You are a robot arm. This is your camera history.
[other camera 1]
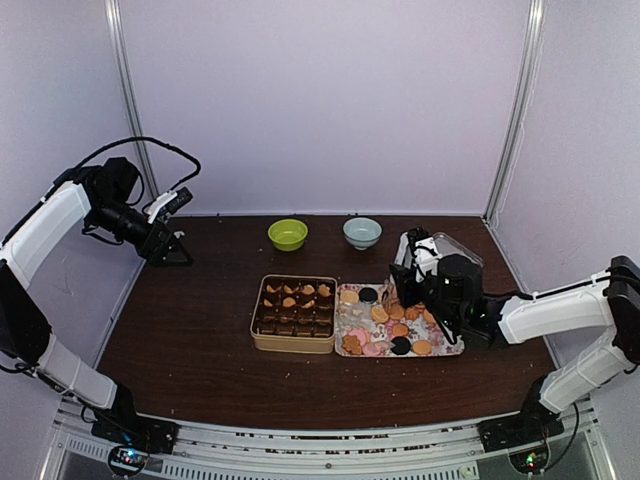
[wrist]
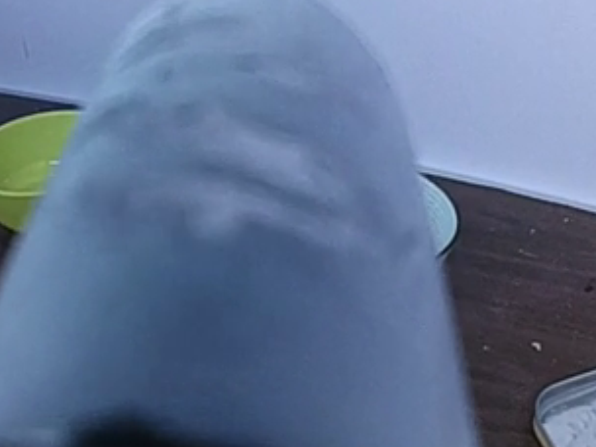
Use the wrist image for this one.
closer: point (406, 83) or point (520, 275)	point (520, 275)
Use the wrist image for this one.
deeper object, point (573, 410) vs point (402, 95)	point (402, 95)
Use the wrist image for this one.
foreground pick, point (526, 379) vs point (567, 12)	point (526, 379)
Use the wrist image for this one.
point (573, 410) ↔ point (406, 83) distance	11 inches
